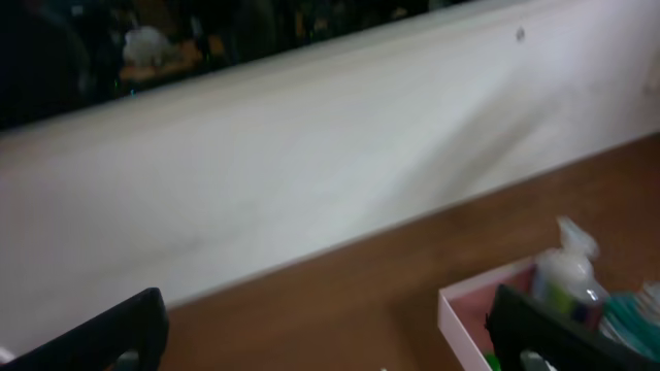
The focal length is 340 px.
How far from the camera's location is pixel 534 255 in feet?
1.990

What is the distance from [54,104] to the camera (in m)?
0.459

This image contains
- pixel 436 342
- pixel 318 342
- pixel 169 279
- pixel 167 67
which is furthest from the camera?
pixel 169 279

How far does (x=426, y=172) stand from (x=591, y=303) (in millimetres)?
339

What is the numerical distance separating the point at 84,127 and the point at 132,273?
283 mm

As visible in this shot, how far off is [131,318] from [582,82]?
83.9cm

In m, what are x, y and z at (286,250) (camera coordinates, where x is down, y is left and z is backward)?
(0.131, 0.092, -0.681)

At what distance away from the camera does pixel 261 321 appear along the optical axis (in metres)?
0.603

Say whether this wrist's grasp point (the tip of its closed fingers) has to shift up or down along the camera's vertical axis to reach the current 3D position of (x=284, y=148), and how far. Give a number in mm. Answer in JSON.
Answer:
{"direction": "up", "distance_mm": 96}

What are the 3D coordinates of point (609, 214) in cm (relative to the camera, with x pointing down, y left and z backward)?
(5.5, -54.2, -64.4)

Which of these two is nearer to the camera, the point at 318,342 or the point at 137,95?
the point at 137,95

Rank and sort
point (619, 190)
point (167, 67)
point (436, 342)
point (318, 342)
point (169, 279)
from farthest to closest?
point (619, 190), point (169, 279), point (318, 342), point (436, 342), point (167, 67)

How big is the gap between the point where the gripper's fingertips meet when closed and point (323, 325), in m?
0.522

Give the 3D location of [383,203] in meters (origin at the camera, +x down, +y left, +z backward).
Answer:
(0.035, -0.105, -0.687)

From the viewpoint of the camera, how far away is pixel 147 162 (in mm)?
509

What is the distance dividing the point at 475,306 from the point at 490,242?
171 millimetres

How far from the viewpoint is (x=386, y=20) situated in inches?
21.01

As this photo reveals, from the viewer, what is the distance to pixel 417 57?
541 mm

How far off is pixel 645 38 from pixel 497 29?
0.349 metres

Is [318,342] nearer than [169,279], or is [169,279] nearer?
[318,342]

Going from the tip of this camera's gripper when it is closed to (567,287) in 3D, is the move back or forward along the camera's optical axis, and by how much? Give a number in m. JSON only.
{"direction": "forward", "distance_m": 0.340}

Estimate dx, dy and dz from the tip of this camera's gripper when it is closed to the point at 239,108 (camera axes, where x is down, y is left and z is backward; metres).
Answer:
(-0.151, 0.138, -0.410)

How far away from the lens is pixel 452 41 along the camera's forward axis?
1.783ft

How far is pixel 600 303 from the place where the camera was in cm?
42.3

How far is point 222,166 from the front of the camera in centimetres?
54.7

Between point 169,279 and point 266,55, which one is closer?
point 266,55

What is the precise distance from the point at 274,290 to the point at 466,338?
1.194ft
